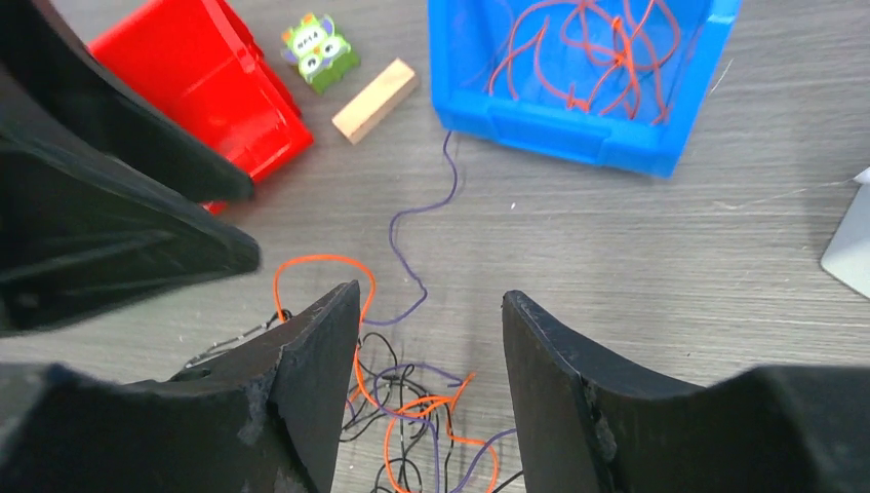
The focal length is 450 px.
Operator: The wooden block width? (in cm) Roughly is fine. Write numbers in words.
Robot: Three centimetres
Operator: how long the wooden block in real life
(in cm) Roughly is fine. Write numbers in words.
Robot: Eight centimetres
Operator: Depth estimate for the red bin located at [180, 50], please. (in cm) Roughly is fine. Write numbers in words.
Robot: Forty centimetres
Operator: Is the blue bin located at [529, 122] nearer the camera than the wooden block, or is it the reverse?
Robot: The blue bin
